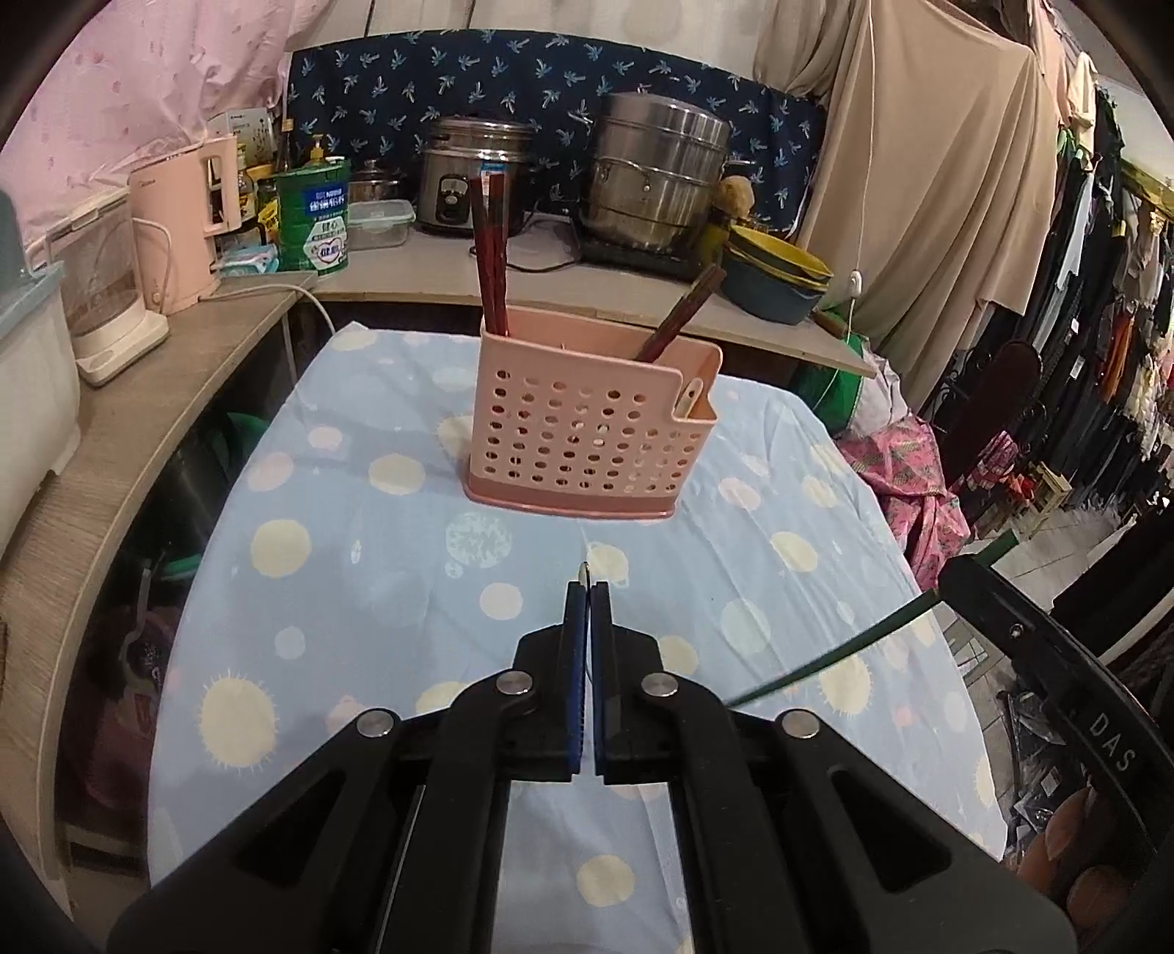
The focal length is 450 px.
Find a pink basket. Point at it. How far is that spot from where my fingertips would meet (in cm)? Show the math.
Where the fingertips would meet: pixel (587, 594), depth ≈ 13.1 cm
Pink basket: pixel (577, 432), depth ≈ 32.3 cm
Forward = object depth - fingertip depth = 32.3 - 13.1 = 19.2 cm
Right of the fingertips ≈ -0.8 cm
Down from the fingertips ≈ -6.6 cm
Distance = √(forward² + right² + down²) = √(19.2² + (-0.8)² + (-6.6)²) = 20.3 cm
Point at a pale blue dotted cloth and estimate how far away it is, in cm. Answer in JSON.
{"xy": [352, 581], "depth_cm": 28.2}
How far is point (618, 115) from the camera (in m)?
0.644
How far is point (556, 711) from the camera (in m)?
0.075
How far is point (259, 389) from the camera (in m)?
0.614
